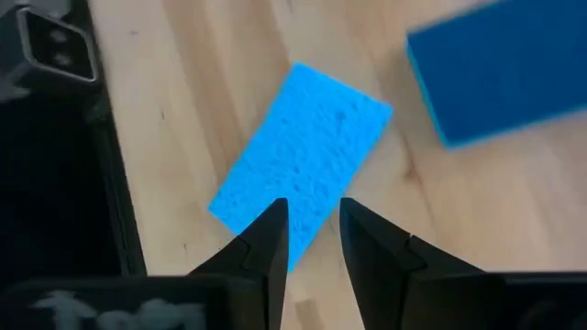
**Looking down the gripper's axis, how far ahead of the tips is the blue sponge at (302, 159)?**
0.065 m

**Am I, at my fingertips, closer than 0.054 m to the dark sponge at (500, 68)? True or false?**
False

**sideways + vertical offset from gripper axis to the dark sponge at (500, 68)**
Right by 0.090 m; up by 0.049 m

